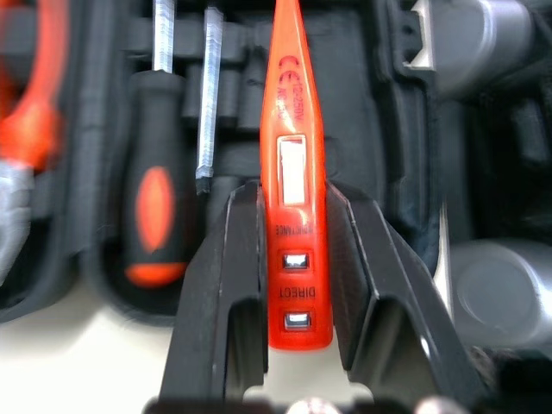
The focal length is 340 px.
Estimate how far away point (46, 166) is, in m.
0.153
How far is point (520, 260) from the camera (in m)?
0.290
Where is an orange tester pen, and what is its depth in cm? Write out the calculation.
Location: (293, 198)
Endpoints: (262, 176), (325, 173)
Size in the image = √((325 - 262)² + (176 - 173)²) = 63 px
Real size ≈ 1.7 cm
Depth = focal length · real size / size in the image = 340 · 1.7 / 63 = 9.2 cm
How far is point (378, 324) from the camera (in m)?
0.061
